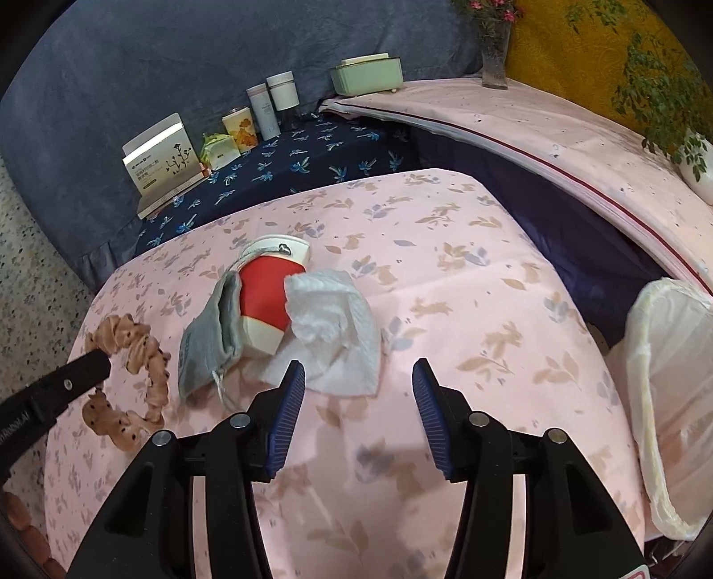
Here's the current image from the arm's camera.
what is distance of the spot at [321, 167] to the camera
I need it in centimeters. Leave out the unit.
54.7
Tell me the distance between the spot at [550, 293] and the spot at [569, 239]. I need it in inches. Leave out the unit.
14.8
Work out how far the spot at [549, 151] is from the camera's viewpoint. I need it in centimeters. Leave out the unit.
26.1
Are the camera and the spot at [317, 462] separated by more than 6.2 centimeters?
yes
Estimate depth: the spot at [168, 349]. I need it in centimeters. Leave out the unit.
21.7
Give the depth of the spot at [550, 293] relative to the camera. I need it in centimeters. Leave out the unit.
17.6
